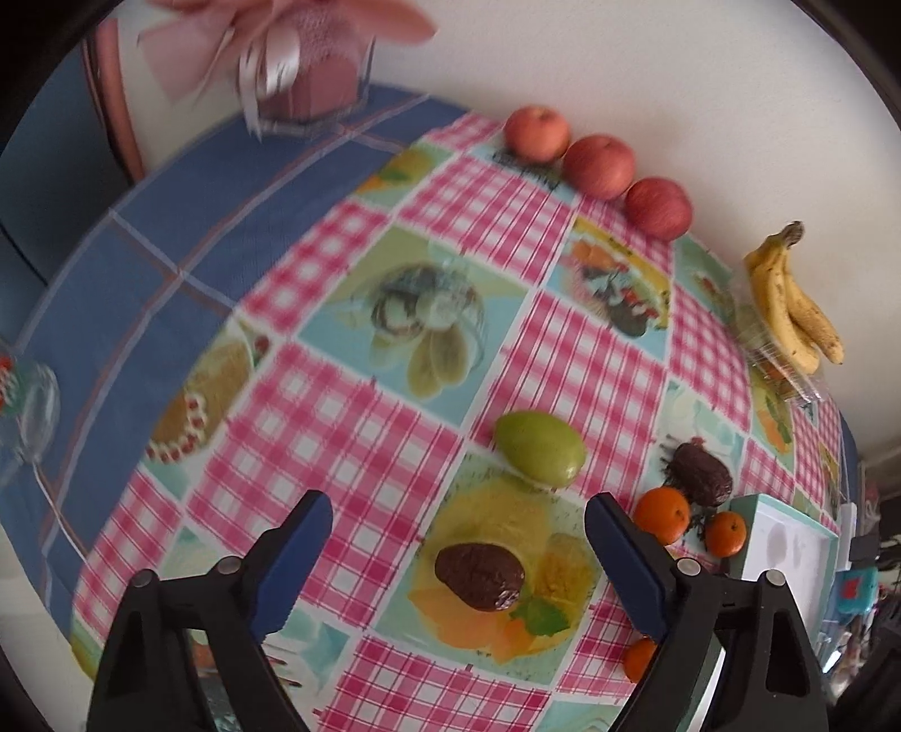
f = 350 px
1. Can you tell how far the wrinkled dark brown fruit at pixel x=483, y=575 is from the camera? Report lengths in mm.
Somewhere near 146 millimeters.
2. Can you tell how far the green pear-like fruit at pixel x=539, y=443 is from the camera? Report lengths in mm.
Somewhere near 166 millimeters.
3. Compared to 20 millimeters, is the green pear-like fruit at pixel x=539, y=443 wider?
Yes.
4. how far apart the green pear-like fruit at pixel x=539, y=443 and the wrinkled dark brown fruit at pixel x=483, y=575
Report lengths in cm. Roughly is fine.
~7 centimeters
